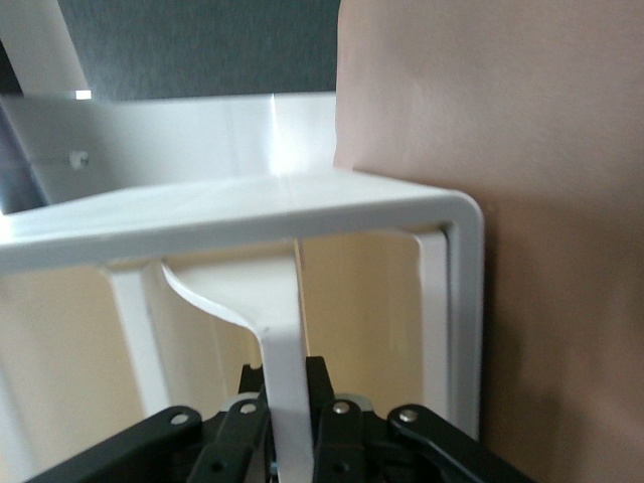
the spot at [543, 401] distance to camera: 15 cm
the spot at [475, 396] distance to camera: 19 cm
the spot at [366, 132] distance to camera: 41 cm
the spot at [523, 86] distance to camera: 15 cm
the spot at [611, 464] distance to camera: 12 cm
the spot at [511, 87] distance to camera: 16 cm
